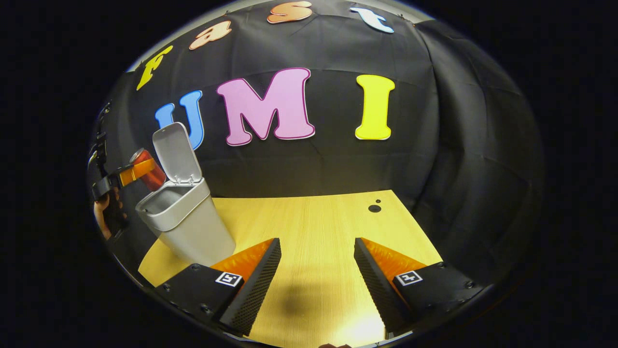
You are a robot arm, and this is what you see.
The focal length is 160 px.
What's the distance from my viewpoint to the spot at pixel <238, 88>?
44.6cm.

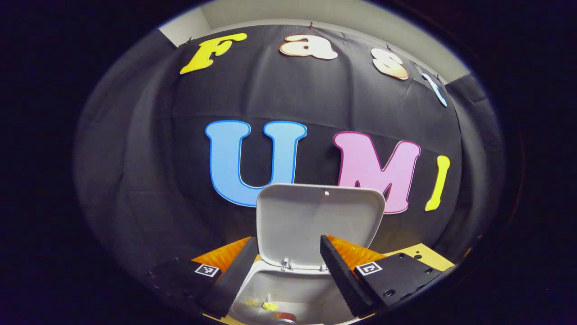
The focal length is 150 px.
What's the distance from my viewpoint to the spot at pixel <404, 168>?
39.5cm.

